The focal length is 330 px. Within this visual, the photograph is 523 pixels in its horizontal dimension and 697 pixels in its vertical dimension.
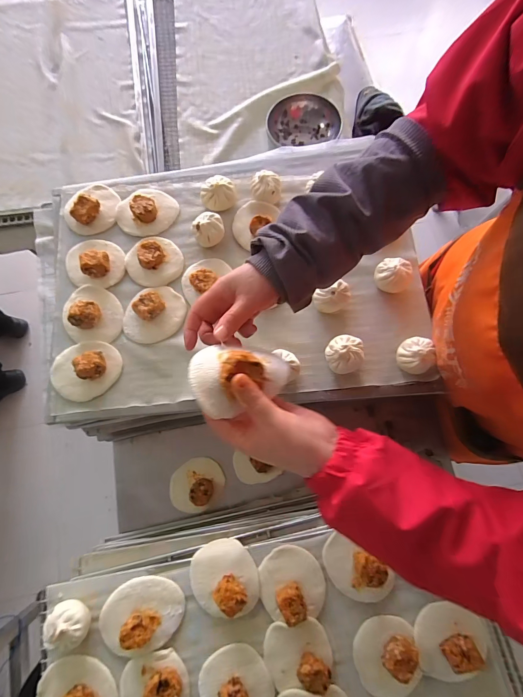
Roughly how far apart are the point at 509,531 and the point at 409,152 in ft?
1.210

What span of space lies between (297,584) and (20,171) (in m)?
0.907

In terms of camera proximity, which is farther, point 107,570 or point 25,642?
point 25,642

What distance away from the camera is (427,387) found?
49.7 cm

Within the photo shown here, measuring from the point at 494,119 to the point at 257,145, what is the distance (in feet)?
1.757

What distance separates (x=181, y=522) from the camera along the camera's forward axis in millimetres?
546

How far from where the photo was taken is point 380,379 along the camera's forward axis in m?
0.502

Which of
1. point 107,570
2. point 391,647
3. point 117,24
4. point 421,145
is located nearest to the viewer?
point 421,145

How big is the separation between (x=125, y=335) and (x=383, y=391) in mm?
407

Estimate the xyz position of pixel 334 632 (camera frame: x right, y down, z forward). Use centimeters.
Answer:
(9.9, 38.5, 44.6)

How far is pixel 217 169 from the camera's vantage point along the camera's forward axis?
0.595 m

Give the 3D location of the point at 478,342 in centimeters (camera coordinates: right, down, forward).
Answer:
(20.8, -0.5, 31.4)

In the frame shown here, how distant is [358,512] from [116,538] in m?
0.454

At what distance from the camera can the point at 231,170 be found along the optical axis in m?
0.593

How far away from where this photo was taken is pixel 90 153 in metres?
0.691

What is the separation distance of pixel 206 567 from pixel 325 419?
302 mm

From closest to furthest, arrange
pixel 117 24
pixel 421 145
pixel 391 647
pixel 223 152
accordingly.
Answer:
pixel 421 145, pixel 391 647, pixel 223 152, pixel 117 24

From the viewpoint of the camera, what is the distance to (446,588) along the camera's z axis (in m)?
0.290

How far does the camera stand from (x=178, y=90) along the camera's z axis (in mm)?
729

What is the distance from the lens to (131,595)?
44.7 cm

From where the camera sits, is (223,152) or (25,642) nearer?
(223,152)

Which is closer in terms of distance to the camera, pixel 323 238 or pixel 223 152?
pixel 323 238

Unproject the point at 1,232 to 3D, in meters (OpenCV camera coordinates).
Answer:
(-0.521, -0.233, 0.659)
